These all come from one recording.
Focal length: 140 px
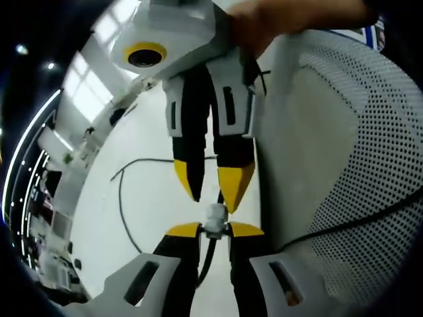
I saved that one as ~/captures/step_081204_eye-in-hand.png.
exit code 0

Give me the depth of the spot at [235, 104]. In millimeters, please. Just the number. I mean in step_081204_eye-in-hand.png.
84
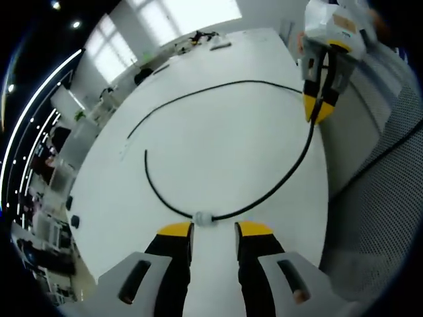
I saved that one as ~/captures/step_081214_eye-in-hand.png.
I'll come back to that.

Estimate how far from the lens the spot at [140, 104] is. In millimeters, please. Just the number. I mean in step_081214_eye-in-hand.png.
636
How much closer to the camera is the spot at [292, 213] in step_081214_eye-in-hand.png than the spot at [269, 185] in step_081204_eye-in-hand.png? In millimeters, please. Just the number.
54
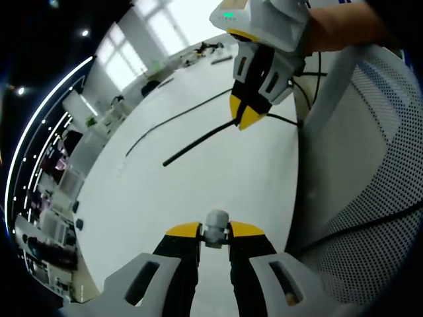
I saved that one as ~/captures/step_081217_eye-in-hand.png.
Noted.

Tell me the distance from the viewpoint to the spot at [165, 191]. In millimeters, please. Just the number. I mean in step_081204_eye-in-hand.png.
325
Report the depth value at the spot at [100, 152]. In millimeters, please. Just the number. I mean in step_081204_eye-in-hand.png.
854
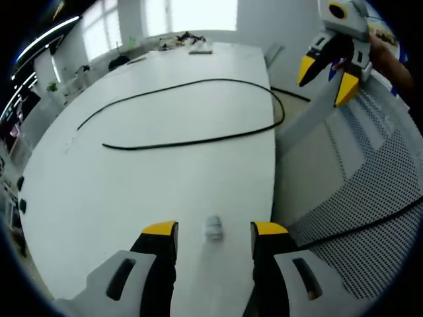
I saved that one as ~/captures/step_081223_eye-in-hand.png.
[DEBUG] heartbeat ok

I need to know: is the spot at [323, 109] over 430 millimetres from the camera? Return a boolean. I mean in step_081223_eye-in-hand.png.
False
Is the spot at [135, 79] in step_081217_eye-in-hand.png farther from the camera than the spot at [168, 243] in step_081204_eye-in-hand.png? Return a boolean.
True
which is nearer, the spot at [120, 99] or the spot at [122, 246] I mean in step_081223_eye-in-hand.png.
spot at [122, 246]
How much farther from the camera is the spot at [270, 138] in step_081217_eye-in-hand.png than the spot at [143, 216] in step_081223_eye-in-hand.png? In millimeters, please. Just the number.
97
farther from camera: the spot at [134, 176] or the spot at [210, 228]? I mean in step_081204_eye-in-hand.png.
spot at [134, 176]
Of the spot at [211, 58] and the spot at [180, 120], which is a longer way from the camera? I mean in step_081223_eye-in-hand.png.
spot at [211, 58]
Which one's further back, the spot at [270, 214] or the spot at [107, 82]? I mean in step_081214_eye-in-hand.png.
spot at [107, 82]
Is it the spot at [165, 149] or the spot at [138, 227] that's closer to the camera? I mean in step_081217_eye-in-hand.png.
spot at [138, 227]
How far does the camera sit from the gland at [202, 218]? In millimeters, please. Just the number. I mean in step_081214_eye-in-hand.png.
216
